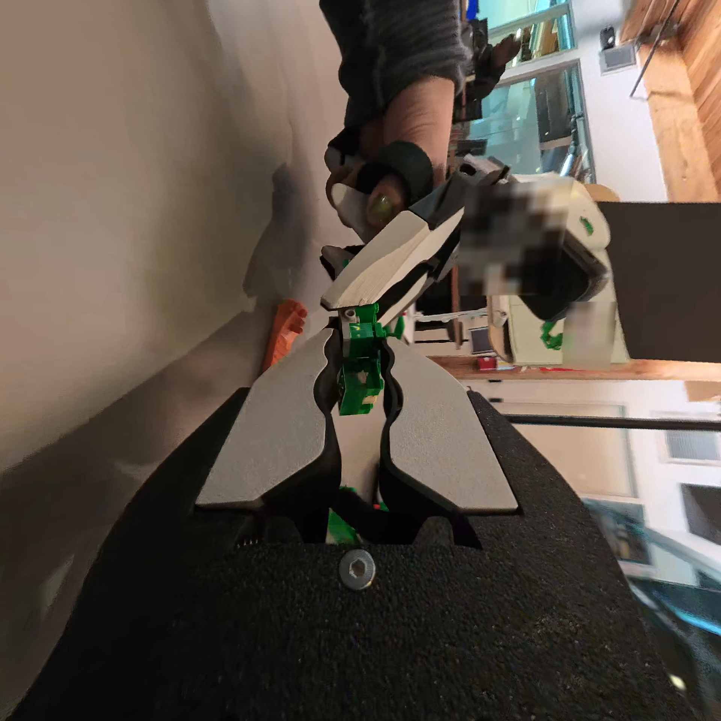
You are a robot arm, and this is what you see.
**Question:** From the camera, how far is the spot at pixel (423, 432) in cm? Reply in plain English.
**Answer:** About 8.0 centimeters from the camera.

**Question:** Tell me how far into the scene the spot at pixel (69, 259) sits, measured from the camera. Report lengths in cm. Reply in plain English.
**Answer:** That's 8.7 centimeters.

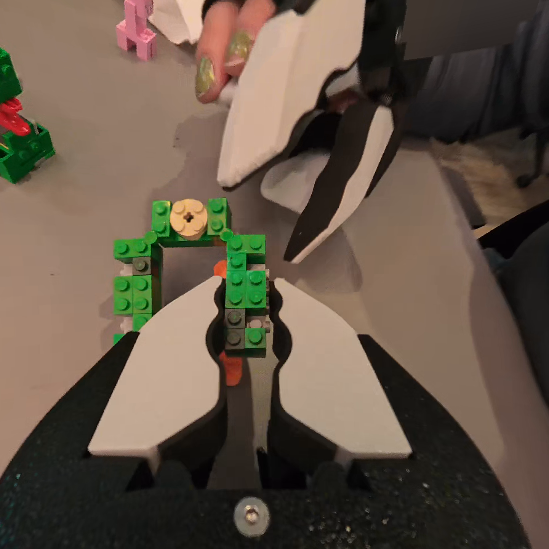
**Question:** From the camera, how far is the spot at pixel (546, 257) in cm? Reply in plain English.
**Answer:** About 27.5 centimeters from the camera.

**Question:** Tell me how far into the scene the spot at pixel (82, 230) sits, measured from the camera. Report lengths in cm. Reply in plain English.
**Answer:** That's 16.7 centimeters.

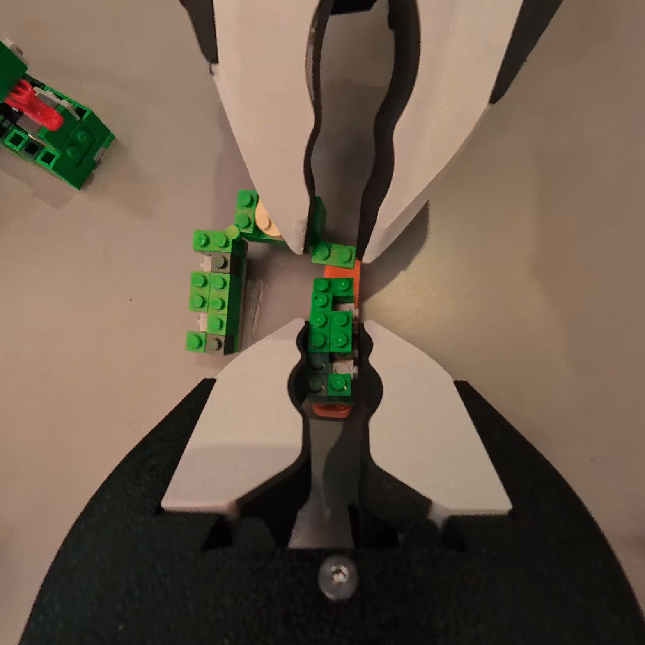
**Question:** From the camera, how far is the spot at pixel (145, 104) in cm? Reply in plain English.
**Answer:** About 17.6 centimeters from the camera.

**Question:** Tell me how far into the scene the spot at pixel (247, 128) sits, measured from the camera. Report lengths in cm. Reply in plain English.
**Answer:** That's 9.2 centimeters.

